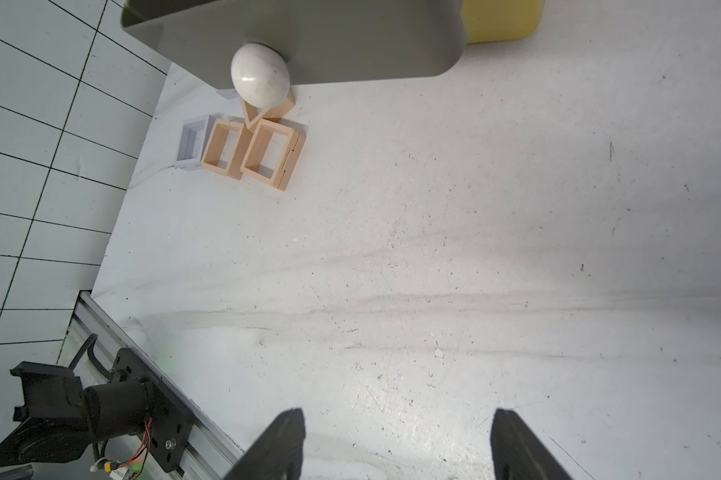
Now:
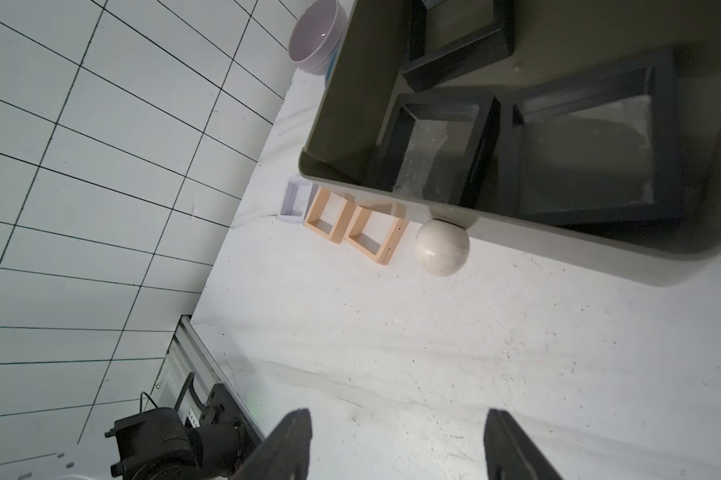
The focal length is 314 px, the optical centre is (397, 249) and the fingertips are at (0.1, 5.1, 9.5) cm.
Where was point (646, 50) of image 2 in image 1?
out of view
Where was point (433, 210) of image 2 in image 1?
[245, 26]
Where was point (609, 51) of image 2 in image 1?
out of view
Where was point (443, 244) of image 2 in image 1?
[262, 67]
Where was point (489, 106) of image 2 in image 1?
out of view
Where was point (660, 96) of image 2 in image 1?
out of view
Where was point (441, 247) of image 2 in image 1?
[260, 70]
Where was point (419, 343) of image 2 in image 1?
[317, 255]
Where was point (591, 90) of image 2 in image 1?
out of view
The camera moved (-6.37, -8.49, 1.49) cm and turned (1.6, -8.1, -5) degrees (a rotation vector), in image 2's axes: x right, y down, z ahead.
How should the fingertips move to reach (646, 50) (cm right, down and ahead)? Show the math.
Match in image 1: out of view, so can't triangulate
Estimated depth ≈ 12.7 cm
Right of the camera ≈ 10.1 cm
Down from the camera ≈ -7.5 cm
From the fingertips = (right, down, depth) − fingertips = (10.1, -7.5, 12.7) − (0.1, 5.1, 9.5) = (10.0, -12.6, 3.2) cm
Would closing now pinch that exact spot? no
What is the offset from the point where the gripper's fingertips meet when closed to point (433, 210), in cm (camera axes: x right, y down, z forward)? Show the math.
Match in image 1: (245, 26)
Lens distortion: small
With the camera's turn undone = (245, 26) rotated by (-1.6, 8.1, 5) degrees = (317, 40)
Parallax in y = 40 − 210 = -170 px
Pixels from centre = 40 − 249 = -209 px
Depth = (focal length × move down − pixels from centre × move ahead) ÷ parallax = (314 × (-8.49) − (-209) × 1.49) ÷ (-170) = (-2665.86 − (-311.41)) ÷ (-170) = -2354.45 ÷ (-170) = 13.8 cm
Right of the camera = (x − centre x) × depth ÷ focal length = (433 − 397) × 13.8 ÷ 314 = 1.6 cm
Down from the camera = (y − centre y) × depth ÷ focal length = (210 − 249) × 13.8 ÷ 314 = -1.7 cm
From the fingertips = (right, down, depth) − fingertips = (1.6, -1.7, 13.8) − (0.1, 5.1, 9.5) = (1.5, -6.8, 4.3) cm
Would closing now pinch that exact spot? no
